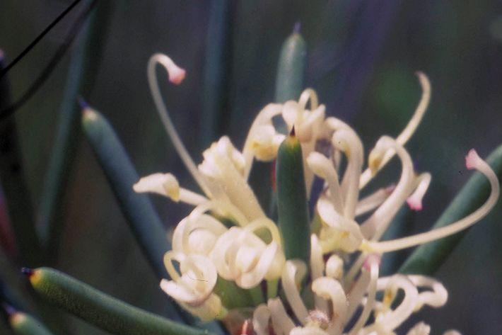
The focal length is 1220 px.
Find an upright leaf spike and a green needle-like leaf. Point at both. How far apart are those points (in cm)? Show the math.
Upright leaf spike: at (124, 190), depth ≈ 8.8 cm
Green needle-like leaf: at (129, 319), depth ≈ 7.6 cm
Offset across the image ≈ 0.9 cm
Depth offset = 8.8 - 7.6 = 1.2 cm
Distance = sqrt(offset across the image^2 + depth offset^2) = sqrt(0.9^2 + 1.2^2) = 1.5 cm
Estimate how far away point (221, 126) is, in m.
0.102
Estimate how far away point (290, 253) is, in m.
0.080
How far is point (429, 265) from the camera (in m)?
0.089
